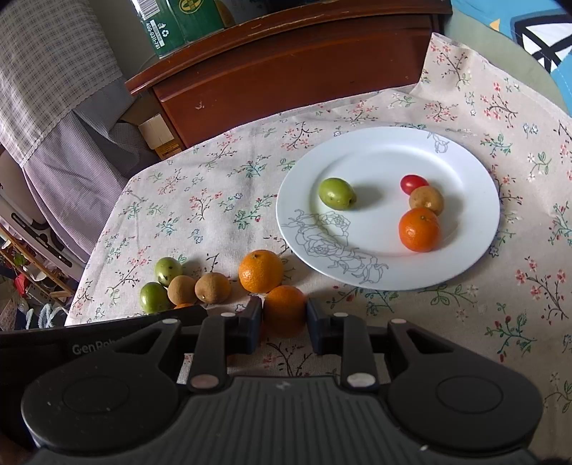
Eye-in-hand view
Q1. Of the two, the plate at pixel (x=390, y=161) and the orange mandarin at pixel (x=419, y=230), which is closest to the camera?
A1. The orange mandarin is nearer.

Q2. Of the two, the surface at (x=429, y=121) and the brown fruit at pixel (x=427, y=200), which is closest to the camera?
A2. The brown fruit at pixel (x=427, y=200) is nearer.

Q3. Of the two, the surface at (x=393, y=288) and the green fruit at pixel (x=336, y=193), which is closest to the camera?
A3. The surface at (x=393, y=288) is nearer.

Q4. Of the two, the surface at (x=464, y=282) and the small red tomato at pixel (x=411, y=183), which is closest to the camera?
A4. The surface at (x=464, y=282) is nearer.

Q5. Of the two, the surface at (x=395, y=257) and the surface at (x=157, y=379), which is closest to the camera?
A5. The surface at (x=157, y=379) is nearer.

Q6. Of the two, the surface at (x=306, y=262) and the surface at (x=413, y=440), which is closest to the camera?
A6. The surface at (x=413, y=440) is nearer.

